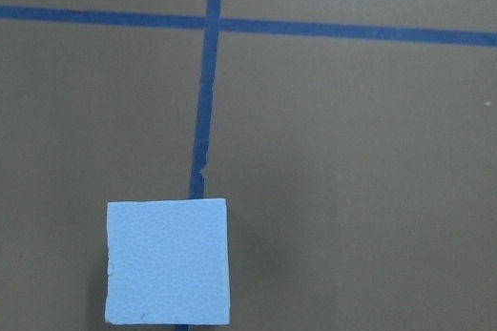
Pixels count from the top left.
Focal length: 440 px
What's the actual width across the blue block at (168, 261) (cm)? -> 6.3 centimeters
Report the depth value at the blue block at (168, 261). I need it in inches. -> Looks like 9.1 inches.
